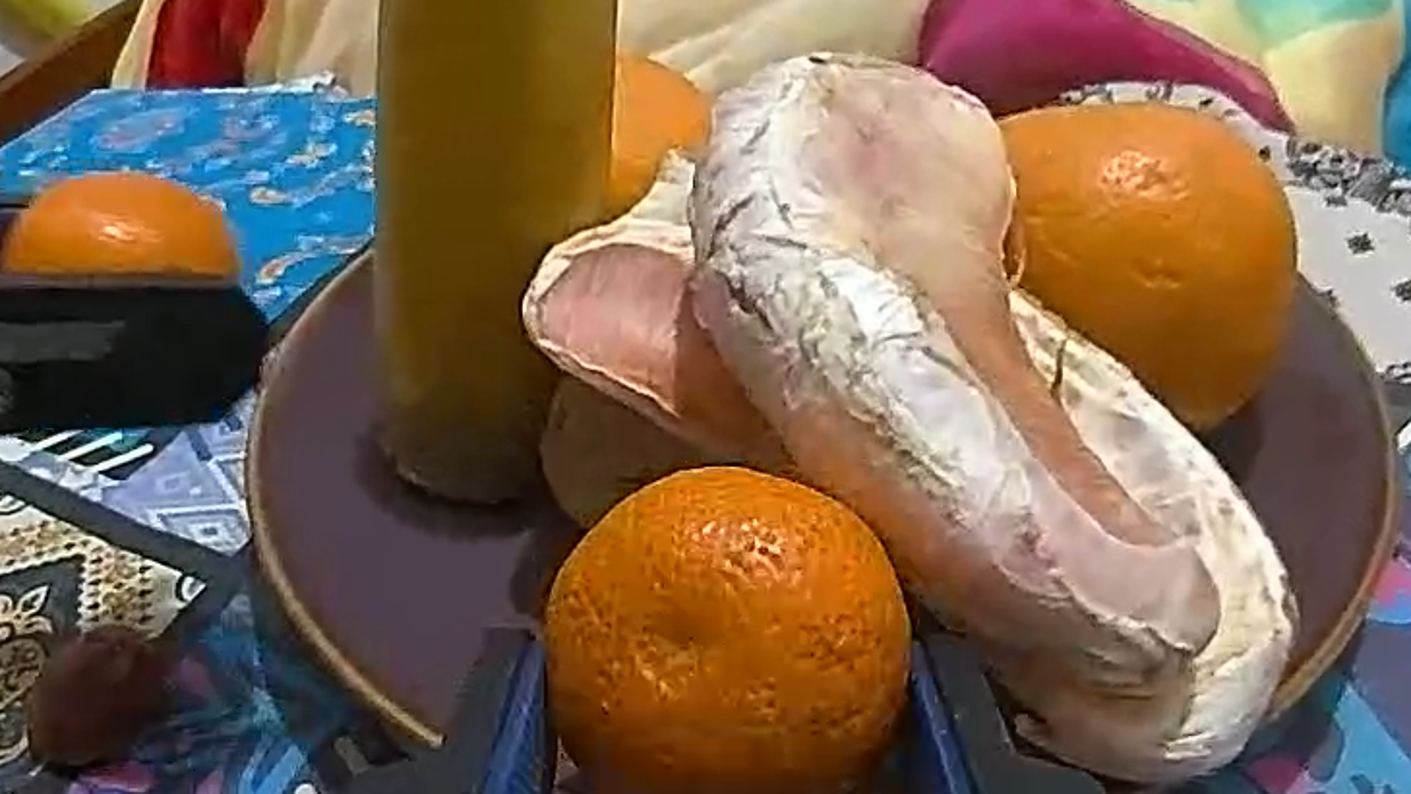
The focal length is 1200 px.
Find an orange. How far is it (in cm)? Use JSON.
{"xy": [732, 620], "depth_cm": 10.4}
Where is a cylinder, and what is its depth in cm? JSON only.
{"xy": [496, 53], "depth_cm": 16.3}
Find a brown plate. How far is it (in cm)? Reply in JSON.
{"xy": [388, 578], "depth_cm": 17.6}
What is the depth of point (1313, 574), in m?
0.158
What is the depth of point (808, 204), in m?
0.137
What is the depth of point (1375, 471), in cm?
17.1
